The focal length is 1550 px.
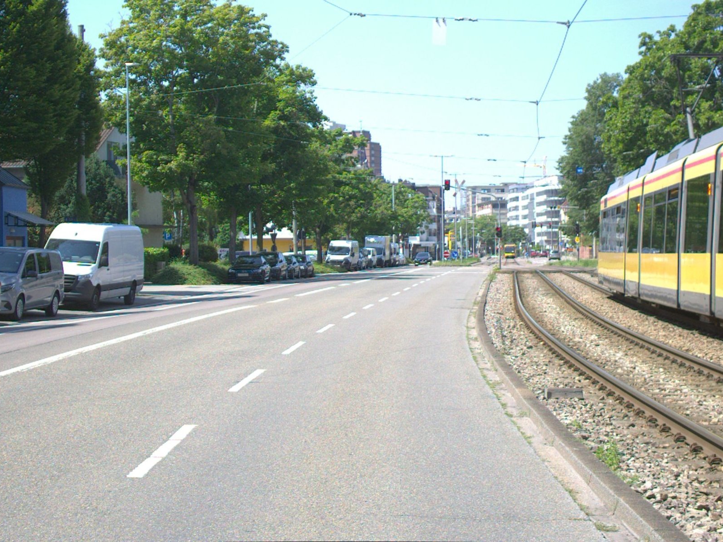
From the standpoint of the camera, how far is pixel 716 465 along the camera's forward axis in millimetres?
11073

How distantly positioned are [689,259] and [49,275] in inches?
767

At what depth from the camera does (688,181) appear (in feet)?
94.3

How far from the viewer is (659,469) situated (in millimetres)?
10760

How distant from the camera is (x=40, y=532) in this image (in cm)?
825

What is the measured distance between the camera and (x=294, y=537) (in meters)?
8.13

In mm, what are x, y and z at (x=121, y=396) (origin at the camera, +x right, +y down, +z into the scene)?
(-2445, 1268, 15756)

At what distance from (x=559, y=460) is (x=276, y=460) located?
2.06 meters

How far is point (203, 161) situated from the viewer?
2966 inches

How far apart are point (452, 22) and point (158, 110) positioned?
47266 mm

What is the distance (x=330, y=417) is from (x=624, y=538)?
5646 millimetres

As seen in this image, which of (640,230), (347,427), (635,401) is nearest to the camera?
(347,427)

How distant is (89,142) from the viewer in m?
61.3

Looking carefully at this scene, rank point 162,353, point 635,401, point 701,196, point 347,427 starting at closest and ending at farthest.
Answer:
point 347,427 < point 635,401 < point 162,353 < point 701,196

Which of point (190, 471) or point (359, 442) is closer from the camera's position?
point (190, 471)

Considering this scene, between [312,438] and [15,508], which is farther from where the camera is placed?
[312,438]

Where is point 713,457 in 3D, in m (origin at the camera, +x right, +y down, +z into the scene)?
(2.59, 1.36, 11.44)

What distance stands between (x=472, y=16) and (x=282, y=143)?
164ft

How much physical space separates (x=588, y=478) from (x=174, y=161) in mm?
68398

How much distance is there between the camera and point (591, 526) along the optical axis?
858 centimetres

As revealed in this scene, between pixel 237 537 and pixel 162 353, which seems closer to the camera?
pixel 237 537

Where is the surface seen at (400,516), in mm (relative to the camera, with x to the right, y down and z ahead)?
(220, 1375, 8757)

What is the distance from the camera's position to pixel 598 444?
11881 mm
